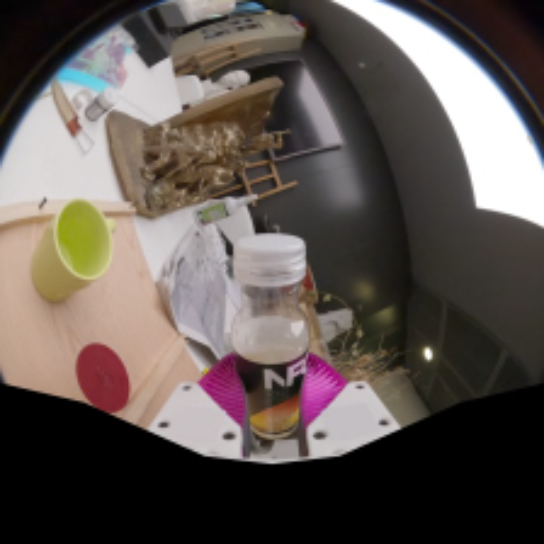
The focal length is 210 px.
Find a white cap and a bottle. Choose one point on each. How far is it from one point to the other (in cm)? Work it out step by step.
White cap: at (258, 258), depth ≈ 9.4 cm
Bottle: at (270, 333), depth ≈ 10.5 cm
Difference in the image plane ≈ 3.8 cm
Depth difference = 10.5 − 9.4 = 1.1 cm
Straight-line distance = √(difference in the image plane² + depth difference²) = √(3.8² + 1.1²) = 4.0 cm
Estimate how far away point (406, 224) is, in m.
2.42
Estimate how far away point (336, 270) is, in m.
2.57
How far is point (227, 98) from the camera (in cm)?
36.5
